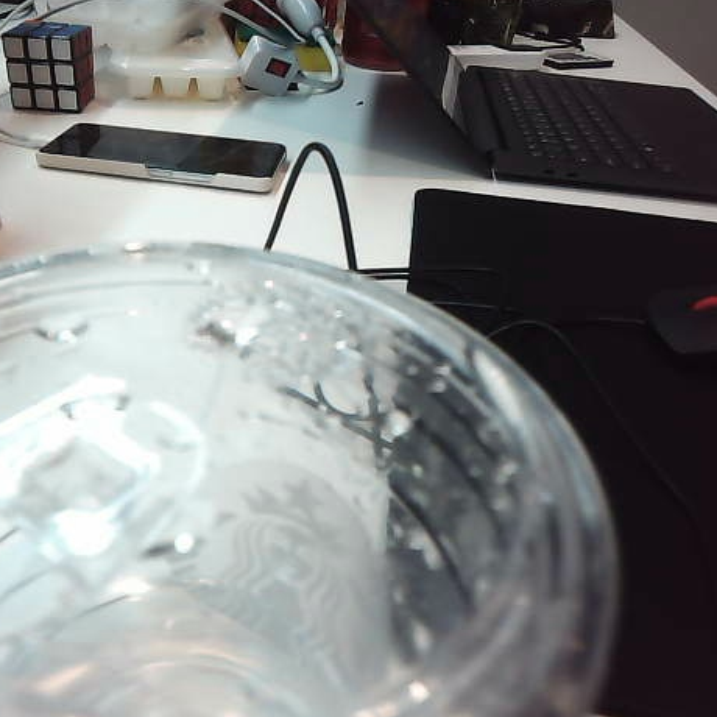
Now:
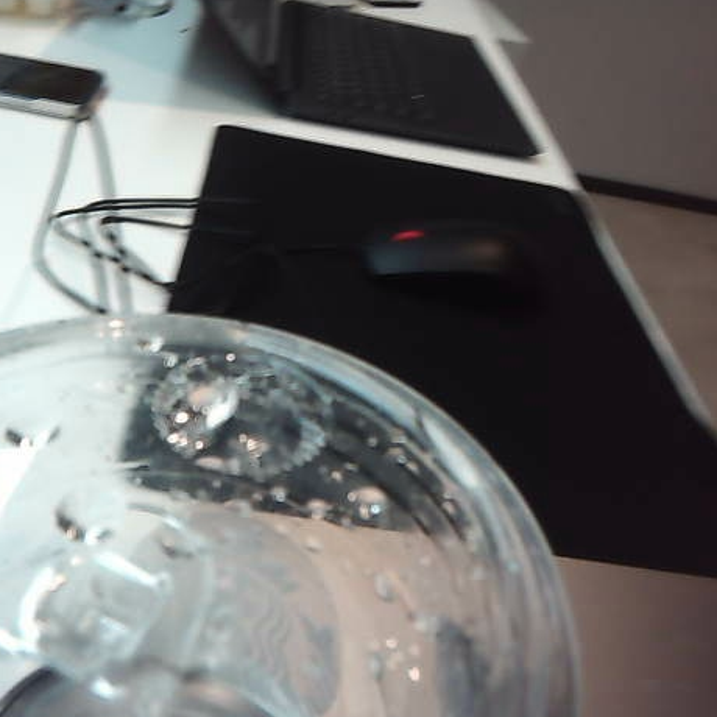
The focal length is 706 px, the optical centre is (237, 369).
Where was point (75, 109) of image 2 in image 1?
[258, 182]
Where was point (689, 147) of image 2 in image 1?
out of view
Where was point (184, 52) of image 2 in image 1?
[364, 123]
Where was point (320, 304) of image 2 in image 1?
[609, 396]
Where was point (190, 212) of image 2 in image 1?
[403, 283]
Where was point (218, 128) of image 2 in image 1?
[421, 192]
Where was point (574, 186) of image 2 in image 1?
out of view
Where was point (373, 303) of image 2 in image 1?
[682, 393]
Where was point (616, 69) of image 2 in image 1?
out of view
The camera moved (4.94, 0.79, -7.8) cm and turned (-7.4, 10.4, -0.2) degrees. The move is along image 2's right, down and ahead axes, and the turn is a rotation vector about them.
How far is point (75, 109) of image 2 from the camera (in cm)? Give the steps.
Same point in image 1: (258, 182)
Lens distortion: small
With the camera's turn undone = (258, 182) rotated by (7.4, -10.4, 0.2) degrees = (128, 77)
Disparity in x = 128 - 75 = 53 px
Pixels from centre = 128 - 237 = -109 px
Depth = (focal length · move right - pixels from centre · move ahead) / disparity = (706 · 4.94 - (-109) · (-7.8)) / 53 = (3487.64 - 850.2) / 53 = 2637.44 / 53 = 49.8 cm
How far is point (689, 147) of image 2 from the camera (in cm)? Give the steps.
Same point in image 1: out of view, so can't triangulate
Estimated depth ≈ 221.9 cm
